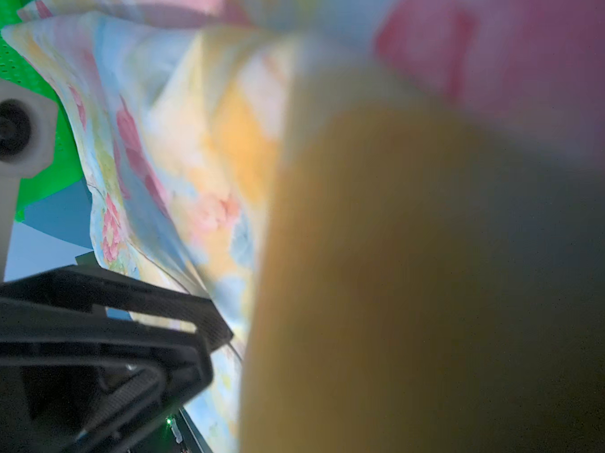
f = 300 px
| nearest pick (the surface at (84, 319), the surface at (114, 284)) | The surface at (84, 319). |
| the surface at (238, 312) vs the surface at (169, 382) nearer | The surface at (169, 382). |
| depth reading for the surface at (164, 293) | 0.117 metres. |
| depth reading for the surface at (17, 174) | 0.101 metres. |
